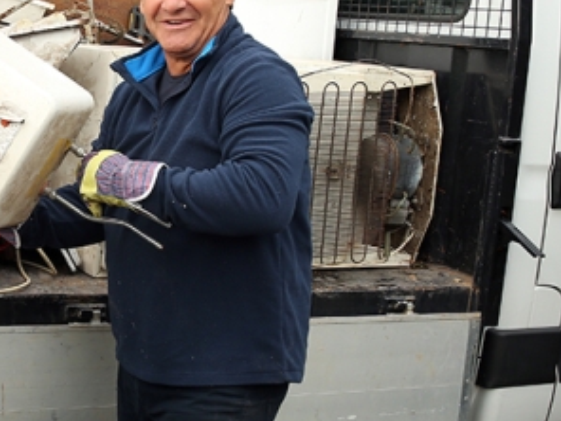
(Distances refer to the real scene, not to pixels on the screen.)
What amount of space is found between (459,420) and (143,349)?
4.30 feet

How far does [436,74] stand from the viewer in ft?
11.9

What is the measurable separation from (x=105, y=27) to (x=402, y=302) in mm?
1252

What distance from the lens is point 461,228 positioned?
3538mm

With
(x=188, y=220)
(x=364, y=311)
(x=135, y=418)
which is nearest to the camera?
(x=188, y=220)

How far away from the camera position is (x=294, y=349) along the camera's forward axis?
2.54 meters

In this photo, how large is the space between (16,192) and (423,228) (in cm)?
160

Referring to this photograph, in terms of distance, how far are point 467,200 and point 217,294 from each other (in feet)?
4.17

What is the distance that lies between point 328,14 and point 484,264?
3.37 feet

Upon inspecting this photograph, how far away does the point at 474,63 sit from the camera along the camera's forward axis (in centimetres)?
351

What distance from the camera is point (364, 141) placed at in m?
3.49

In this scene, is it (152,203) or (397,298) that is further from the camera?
(397,298)

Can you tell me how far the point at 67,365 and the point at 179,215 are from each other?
0.78 meters

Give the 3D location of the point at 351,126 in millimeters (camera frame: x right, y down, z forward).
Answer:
(201, -239, 3453)

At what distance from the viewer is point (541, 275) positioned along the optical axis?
11.7 ft

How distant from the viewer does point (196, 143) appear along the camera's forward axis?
2429 millimetres

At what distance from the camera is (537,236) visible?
3520mm

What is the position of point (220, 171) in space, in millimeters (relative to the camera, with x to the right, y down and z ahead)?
(-112, -72, 2252)

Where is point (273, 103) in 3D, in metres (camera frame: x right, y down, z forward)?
(-0.01, -0.21, 2.36)

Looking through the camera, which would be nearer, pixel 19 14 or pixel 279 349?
pixel 279 349

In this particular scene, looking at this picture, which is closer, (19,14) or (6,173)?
(6,173)

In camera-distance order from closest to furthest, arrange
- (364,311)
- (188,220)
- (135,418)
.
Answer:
1. (188,220)
2. (135,418)
3. (364,311)

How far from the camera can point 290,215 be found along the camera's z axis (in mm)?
2357
